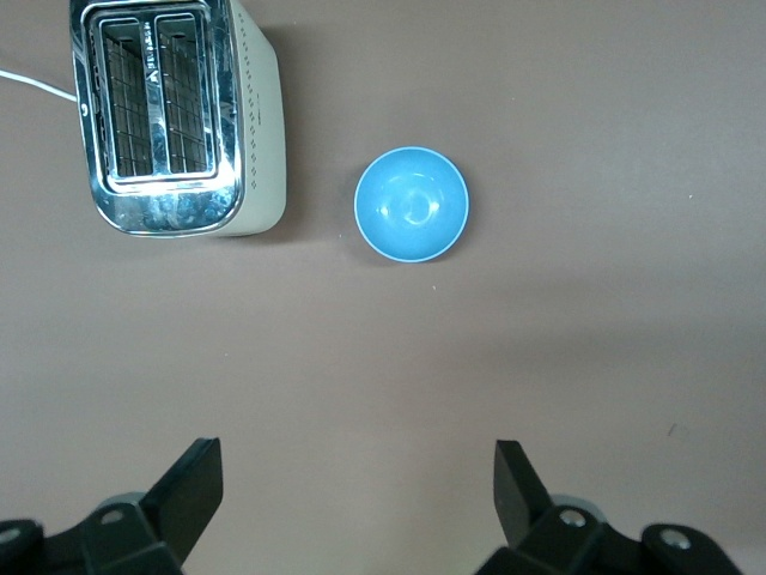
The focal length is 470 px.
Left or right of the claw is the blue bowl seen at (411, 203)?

Right, no doubt.

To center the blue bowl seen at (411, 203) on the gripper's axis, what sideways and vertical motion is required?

Move the gripper 40 millimeters to the right and 136 millimeters up.

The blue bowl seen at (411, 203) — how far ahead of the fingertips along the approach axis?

Close to 425 millimeters.

